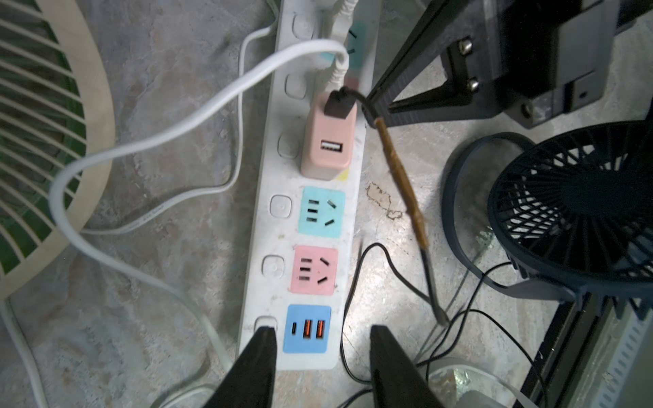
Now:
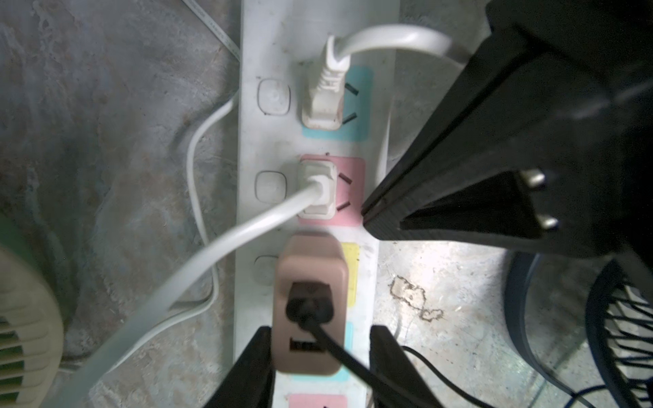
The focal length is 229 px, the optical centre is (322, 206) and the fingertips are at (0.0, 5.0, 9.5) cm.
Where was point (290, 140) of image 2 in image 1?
[312, 57]
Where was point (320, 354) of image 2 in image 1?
[340, 153]
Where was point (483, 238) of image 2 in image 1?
[440, 113]
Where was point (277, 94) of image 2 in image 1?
[306, 24]
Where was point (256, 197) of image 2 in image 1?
[285, 92]
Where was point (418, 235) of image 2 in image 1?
[399, 118]
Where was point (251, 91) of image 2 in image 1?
[289, 20]
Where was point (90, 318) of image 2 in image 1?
[115, 190]
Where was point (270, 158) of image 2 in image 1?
[297, 67]
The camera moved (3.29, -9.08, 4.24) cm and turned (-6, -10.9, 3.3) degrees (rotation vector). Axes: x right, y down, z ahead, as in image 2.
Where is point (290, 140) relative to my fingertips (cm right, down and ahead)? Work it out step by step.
In image 1: (312, 57)
Lens distortion: small
Corrected for the turn = (312, 57) rotated by (6, 10.9, -3.3) degrees = (347, 19)
Disparity in y = 19 - 140 = -121 px
Pixels from centre = 19 - 206 = -187 px
Depth = (focal length × move down - pixels from centre × move ahead) / disparity = (229 × (-9.08) - (-187) × 4.24) / (-121) = (-2079.32 - (-792.88)) / (-121) = -1286.44 / (-121) = 10.6 cm
Right of the camera ≈ -1.5 cm
Down from the camera ≈ -2.9 cm
Offset = (right, down, depth) - fingertips = (-1.5, -2.9, 10.6) - (0.0, 5.0, 9.5) = (-1.5, -7.9, 1.1) cm
Would closing now pinch that exact spot? no
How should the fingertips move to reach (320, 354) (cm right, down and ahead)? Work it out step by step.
In image 1: (340, 153)
Lens distortion: small
Corrected for the turn = (340, 153) rotated by (6, 10.9, -3.3) degrees = (382, 122)
Disparity in y = 122 - 354 = -232 px
Pixels from centre = 122 - 206 = -84 px
Depth = (focal length × move down - pixels from centre × move ahead) / disparity = (229 × (-9.08) - (-84) × 4.24) / (-232) = (-2079.32 - (-356.16)) / (-232) = -1723.16 / (-232) = 7.4 cm
Right of the camera ≈ -0.1 cm
Down from the camera ≈ 4.5 cm
Offset = (right, down, depth) - fingertips = (-0.1, 4.5, 7.4) - (0.0, 5.0, 9.5) = (-0.1, -0.5, -2.1) cm
Would closing now pinch that exact spot? maybe
